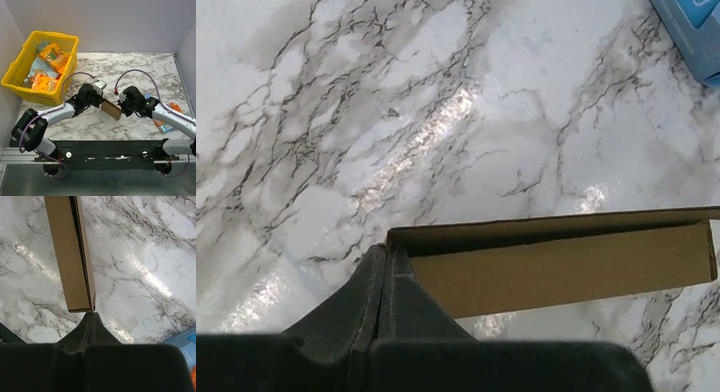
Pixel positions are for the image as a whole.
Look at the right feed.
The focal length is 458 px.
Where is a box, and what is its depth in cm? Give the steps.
Pixel: (561, 264)
Edges: (564, 217), (571, 303)
Size in the image = sqrt((571 - 564)^2 + (303 - 217)^2) = 86 px
True size ≈ 3.1 cm
Depth = focal length * true size / size in the image = 458 * 3.1 / 86 = 16.5 cm
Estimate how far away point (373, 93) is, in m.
0.260
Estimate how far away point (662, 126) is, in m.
0.286
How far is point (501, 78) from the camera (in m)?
0.274
